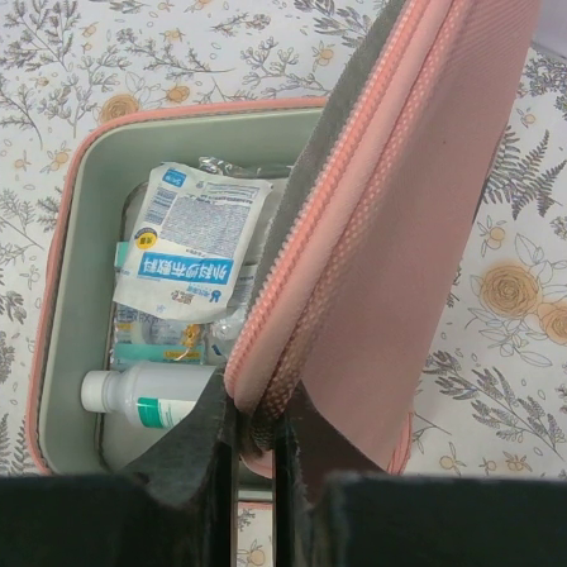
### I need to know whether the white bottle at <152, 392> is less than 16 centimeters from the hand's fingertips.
No

